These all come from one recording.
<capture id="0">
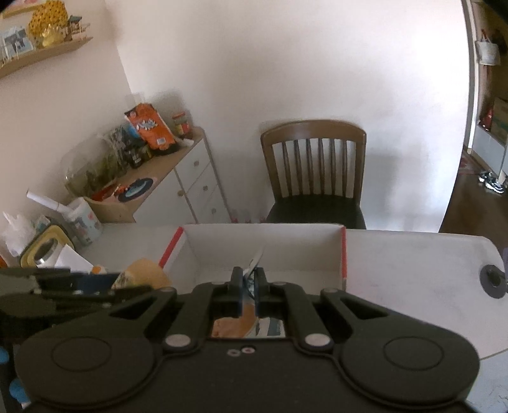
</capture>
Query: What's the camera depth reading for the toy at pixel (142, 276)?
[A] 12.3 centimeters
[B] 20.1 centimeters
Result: B
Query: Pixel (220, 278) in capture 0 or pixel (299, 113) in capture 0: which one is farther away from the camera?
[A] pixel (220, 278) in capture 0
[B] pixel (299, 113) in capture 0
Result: B
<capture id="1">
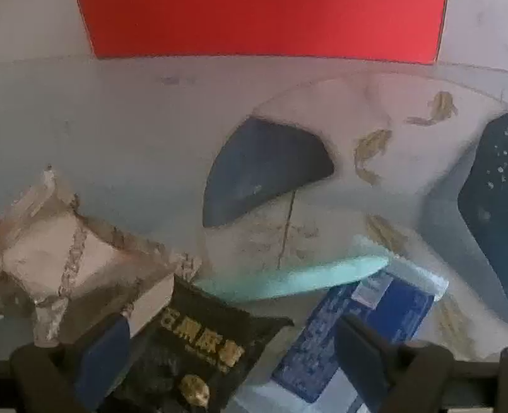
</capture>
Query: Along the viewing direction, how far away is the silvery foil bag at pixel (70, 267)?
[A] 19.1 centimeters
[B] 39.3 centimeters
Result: A
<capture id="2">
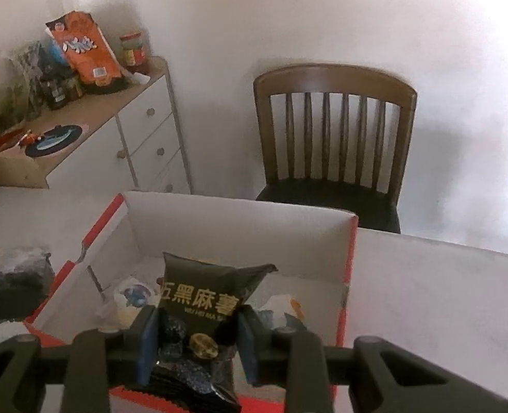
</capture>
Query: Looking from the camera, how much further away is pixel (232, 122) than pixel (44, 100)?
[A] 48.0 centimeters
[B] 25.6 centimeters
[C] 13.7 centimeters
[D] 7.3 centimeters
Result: B
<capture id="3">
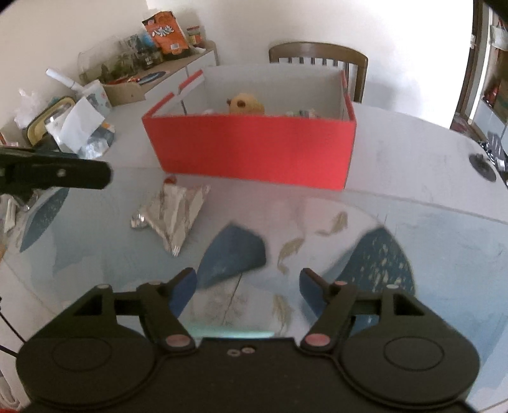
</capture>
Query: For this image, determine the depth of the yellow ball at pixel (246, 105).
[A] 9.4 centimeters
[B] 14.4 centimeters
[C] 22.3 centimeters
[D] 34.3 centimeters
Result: D
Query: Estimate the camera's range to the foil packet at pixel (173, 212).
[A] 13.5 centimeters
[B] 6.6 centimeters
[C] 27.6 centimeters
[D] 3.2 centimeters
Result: C
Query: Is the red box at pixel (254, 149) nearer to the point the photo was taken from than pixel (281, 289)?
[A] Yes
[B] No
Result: B
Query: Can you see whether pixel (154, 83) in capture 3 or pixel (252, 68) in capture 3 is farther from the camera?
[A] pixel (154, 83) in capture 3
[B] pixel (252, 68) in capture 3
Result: A
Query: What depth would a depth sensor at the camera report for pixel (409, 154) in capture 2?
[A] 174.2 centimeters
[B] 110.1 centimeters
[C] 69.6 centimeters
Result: B
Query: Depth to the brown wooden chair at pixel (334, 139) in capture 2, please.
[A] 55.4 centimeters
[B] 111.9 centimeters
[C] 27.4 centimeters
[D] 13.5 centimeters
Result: B
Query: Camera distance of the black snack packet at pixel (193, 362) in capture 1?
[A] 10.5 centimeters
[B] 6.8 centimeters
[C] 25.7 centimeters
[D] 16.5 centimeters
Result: D
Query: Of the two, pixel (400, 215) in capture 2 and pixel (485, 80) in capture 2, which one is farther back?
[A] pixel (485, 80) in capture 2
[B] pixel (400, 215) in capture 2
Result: B
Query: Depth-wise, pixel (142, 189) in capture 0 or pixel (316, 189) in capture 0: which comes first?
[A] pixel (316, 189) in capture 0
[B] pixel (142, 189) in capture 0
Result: B
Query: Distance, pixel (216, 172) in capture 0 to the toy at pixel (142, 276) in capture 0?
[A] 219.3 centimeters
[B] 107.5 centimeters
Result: B
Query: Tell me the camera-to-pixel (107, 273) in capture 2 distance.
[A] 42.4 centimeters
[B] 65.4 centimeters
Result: A
